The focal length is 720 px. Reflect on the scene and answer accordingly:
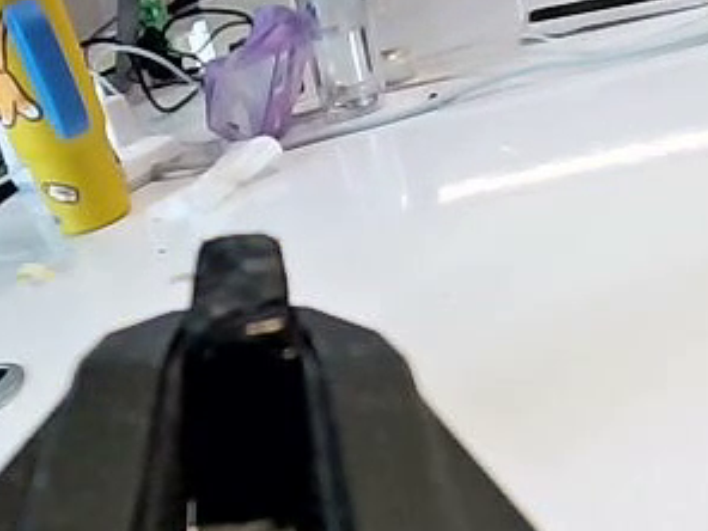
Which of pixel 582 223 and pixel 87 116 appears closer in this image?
pixel 582 223

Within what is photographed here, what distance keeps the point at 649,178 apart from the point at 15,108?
17.65 inches

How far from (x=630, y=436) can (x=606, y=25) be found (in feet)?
1.927

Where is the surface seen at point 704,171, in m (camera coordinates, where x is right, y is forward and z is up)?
(0.181, 0.431, 0.049)

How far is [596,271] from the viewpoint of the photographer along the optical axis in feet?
1.184

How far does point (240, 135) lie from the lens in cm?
69.6

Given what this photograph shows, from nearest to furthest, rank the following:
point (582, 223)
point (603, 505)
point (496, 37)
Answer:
point (603, 505), point (582, 223), point (496, 37)

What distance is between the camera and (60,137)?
22.17 inches

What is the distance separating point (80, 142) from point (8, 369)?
0.819ft

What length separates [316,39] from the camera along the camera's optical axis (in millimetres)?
688

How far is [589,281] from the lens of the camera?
1.165 ft

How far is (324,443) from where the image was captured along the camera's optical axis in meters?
0.069

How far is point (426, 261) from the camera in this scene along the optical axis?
0.405 meters

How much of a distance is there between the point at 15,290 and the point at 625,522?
0.435 metres

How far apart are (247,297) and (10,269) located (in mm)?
538

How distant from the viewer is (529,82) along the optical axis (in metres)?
0.662

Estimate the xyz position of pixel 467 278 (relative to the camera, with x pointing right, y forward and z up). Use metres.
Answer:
(0.055, 0.379, -0.007)

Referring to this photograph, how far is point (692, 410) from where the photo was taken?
266mm

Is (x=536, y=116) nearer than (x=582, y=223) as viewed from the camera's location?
No

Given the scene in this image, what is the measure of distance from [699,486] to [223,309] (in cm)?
20.1

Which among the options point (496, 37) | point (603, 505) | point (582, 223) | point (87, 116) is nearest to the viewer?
point (603, 505)

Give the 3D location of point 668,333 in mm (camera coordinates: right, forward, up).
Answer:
(119, 308, -27)
